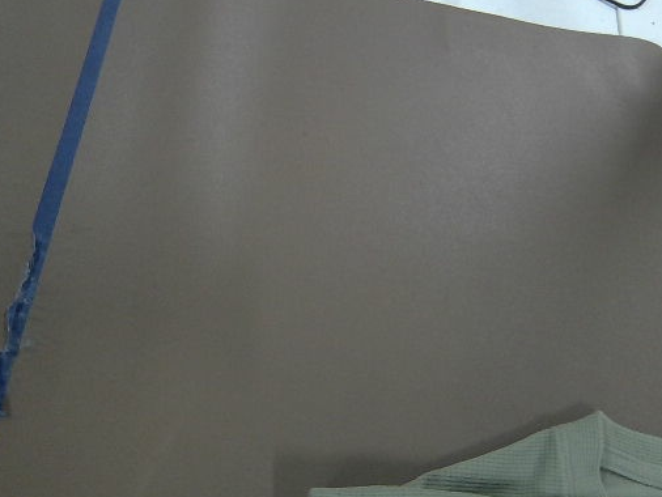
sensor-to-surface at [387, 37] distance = 14.8 inches.
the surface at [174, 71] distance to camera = 13.3 inches.
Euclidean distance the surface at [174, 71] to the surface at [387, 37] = 5.2 inches.
